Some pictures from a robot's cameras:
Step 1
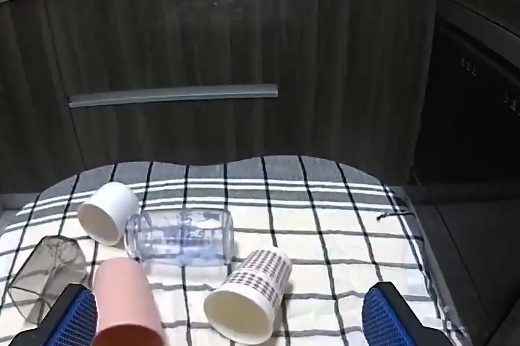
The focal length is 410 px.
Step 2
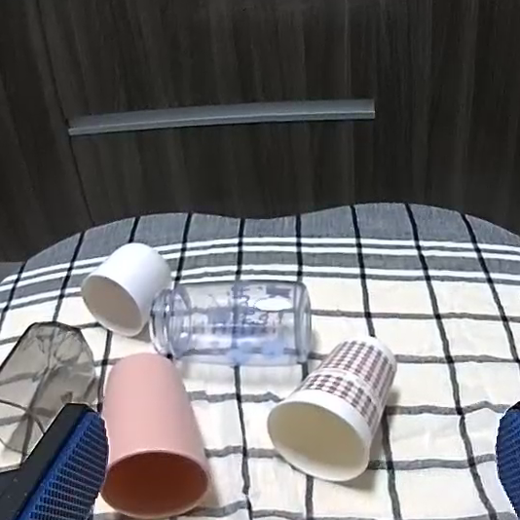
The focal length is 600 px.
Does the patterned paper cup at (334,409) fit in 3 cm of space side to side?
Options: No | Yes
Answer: No
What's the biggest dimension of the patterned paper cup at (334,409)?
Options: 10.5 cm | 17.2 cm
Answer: 10.5 cm
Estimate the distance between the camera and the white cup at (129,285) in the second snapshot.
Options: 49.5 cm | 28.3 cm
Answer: 49.5 cm
